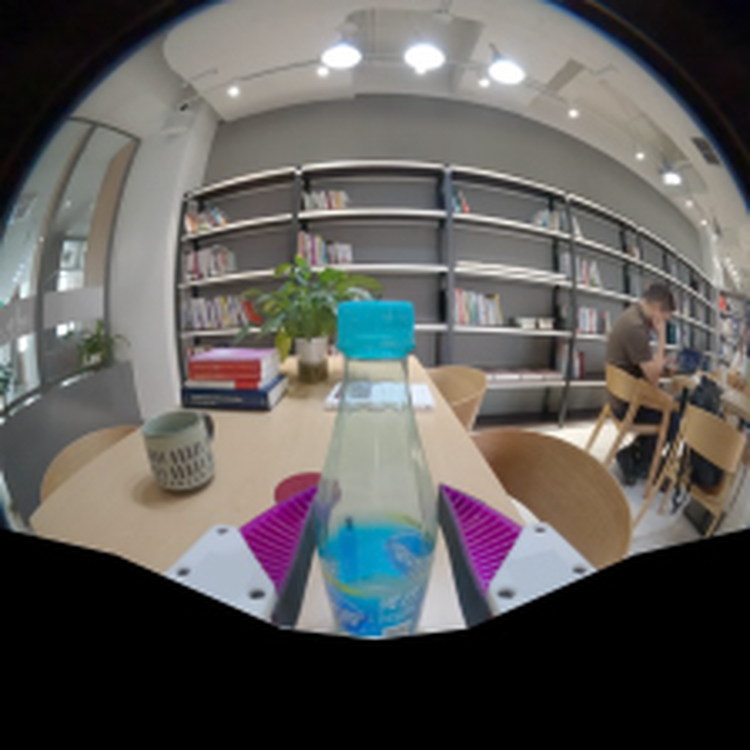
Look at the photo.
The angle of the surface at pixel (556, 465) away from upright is 16 degrees.
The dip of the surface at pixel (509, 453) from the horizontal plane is 76 degrees.
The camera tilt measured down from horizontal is 14 degrees.
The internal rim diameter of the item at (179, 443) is 8.8 cm.
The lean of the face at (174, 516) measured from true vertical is 90 degrees.
